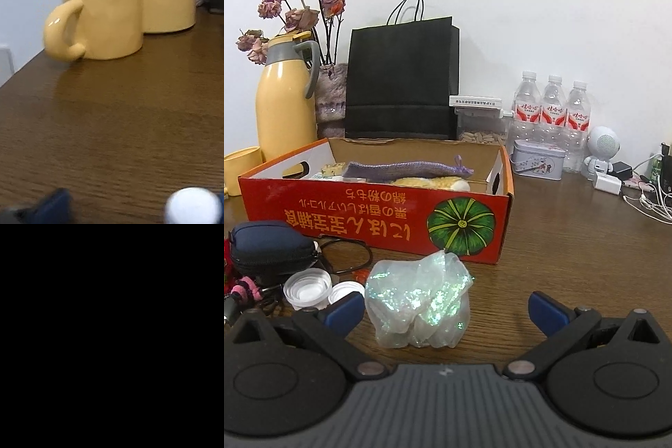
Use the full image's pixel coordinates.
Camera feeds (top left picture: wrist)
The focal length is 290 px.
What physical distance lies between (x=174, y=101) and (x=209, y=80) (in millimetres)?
58

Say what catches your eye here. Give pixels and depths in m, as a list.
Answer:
- white bottle cap [193,217]: 0.136 m

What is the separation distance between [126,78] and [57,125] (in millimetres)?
95

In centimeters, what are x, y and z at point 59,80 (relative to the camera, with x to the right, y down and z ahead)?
(-5.6, -3.3, 30.3)

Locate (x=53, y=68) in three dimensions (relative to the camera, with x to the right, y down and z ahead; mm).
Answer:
(-68, -50, 328)

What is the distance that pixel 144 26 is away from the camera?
394 mm

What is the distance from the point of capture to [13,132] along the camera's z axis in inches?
9.15

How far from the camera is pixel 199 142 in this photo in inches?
8.17

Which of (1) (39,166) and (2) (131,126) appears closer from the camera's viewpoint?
(1) (39,166)

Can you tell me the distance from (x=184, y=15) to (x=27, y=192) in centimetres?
33.4

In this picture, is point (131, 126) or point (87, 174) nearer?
point (87, 174)

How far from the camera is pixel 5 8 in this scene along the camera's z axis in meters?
0.777

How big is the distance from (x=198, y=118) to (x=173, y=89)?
0.051 meters

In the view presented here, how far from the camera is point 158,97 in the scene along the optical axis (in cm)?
26.2

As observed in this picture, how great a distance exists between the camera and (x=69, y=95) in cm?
27.5

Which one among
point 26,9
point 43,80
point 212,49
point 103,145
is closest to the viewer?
point 103,145

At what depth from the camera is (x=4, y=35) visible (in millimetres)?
828

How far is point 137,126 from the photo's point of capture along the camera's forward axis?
229mm
